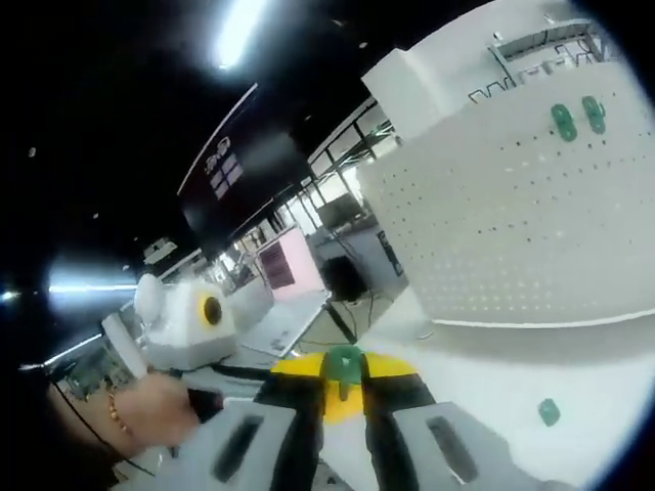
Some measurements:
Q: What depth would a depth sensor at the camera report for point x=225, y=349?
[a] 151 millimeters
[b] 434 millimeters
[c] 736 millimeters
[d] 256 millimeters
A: [a] 151 millimeters
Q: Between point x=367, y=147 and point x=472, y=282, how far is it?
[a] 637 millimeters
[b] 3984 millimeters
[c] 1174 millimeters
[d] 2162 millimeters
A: [b] 3984 millimeters
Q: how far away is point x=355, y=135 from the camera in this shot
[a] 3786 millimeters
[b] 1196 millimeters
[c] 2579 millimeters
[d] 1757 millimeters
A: [a] 3786 millimeters
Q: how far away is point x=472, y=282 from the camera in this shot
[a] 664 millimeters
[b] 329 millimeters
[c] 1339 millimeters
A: [b] 329 millimeters
